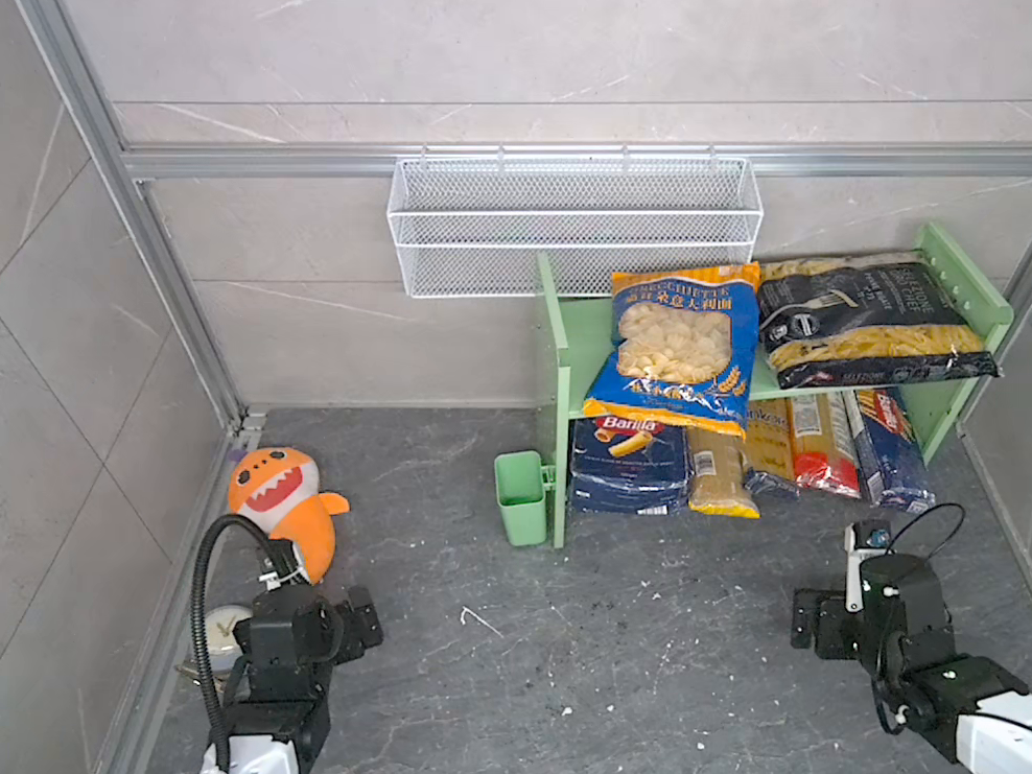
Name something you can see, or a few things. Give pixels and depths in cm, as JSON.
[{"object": "yellow spaghetti bag", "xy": [719, 458], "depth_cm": 96.1}, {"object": "blue orecchiette pasta bag", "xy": [681, 350], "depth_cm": 82.5}, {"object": "blue Barilla rigatoni box", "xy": [615, 464], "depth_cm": 92.0}, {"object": "dark penne pasta bag", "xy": [835, 319], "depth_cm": 85.7}, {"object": "small green cup", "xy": [525, 479], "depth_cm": 103.2}, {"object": "white wire mesh basket", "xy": [501, 213], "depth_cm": 93.5}]
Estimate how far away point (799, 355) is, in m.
0.836
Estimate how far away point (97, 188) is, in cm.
92.1
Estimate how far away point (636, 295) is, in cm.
88.4
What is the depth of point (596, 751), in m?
0.882
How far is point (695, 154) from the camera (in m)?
0.920
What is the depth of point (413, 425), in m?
1.214
